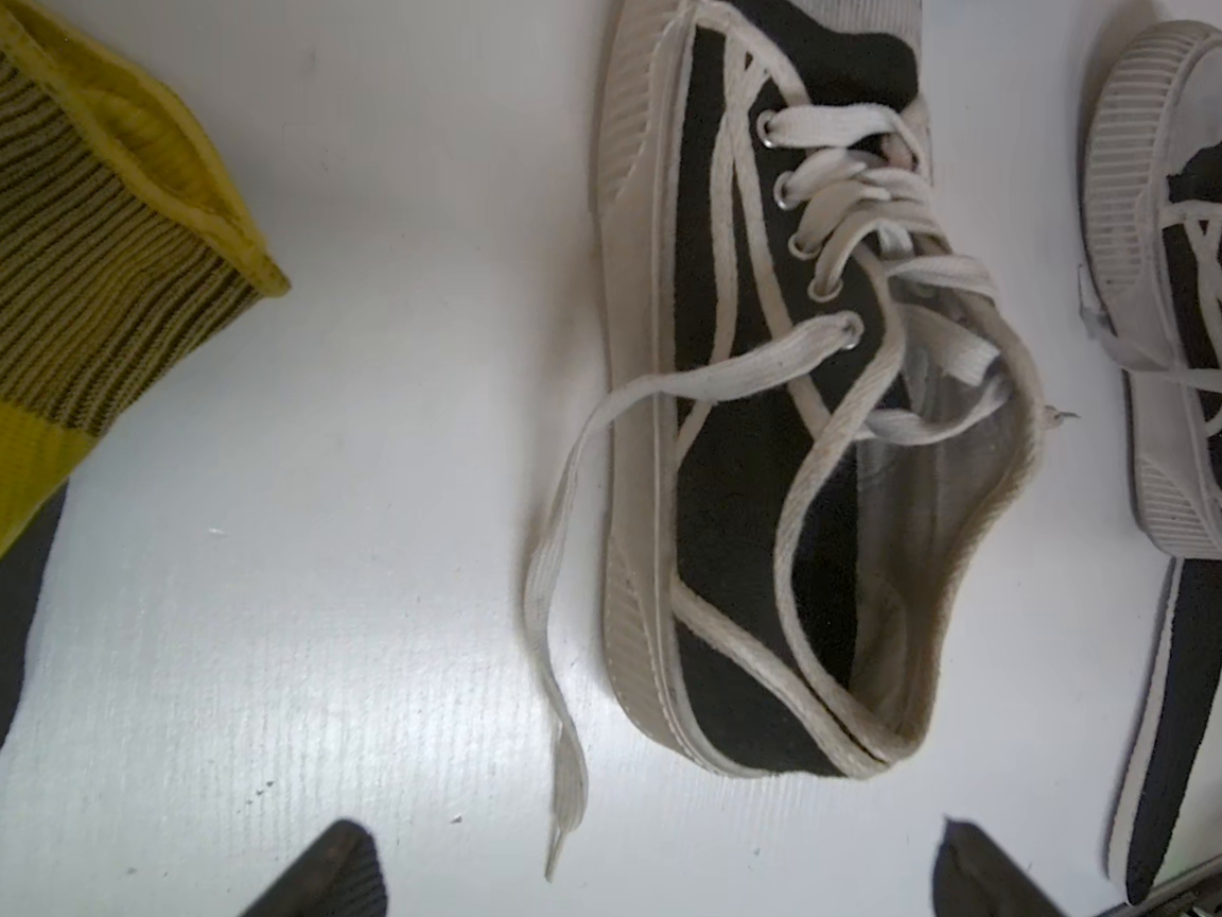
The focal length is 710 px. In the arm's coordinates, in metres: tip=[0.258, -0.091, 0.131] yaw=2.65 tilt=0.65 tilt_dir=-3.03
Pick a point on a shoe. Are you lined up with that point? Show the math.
Shoe: at (819, 408)
Where the gripper would land if lowered vertically: (425, 609)
Error right in the picture ~ 0.067 m
Error up in the picture ~ 0.053 m
Picture right, in the arm's axes = (cos(yaw), sin(yaw)) = (cos(2.65), sin(2.65)) = (-0.882, 0.472)
Picture up, in the arm's axes = (-sin(yaw), cos(yaw)) = (-0.472, -0.882)
Move = error right * picture right + error up * picture up = 0.067 * (-0.882, 0.472) + 0.053 * (-0.472, -0.882) = (-0.084, -0.015) m
New position = tip + move = (0.258, -0.091) + (-0.084, -0.015) = (0.174, -0.106) m
Length of the move = sqrt((-0.084)**2 + (-0.015)**2) = 0.085 m
Lined up (within 0.02 m)? 0.085 >= 0.02, so no
